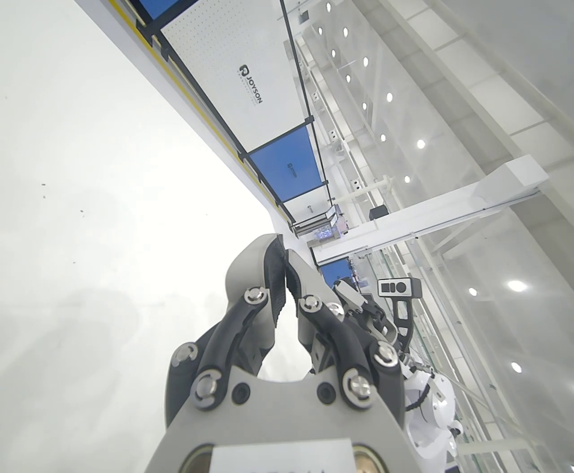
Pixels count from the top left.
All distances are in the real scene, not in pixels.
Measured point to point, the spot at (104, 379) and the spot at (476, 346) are 5.1 metres apart.
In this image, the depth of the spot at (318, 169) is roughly 3.0 metres.
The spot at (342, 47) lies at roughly 4.2 metres from the camera.
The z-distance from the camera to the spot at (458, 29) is 2.3 metres.
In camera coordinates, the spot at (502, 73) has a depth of 2.0 metres.
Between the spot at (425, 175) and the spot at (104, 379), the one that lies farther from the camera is the spot at (425, 175).
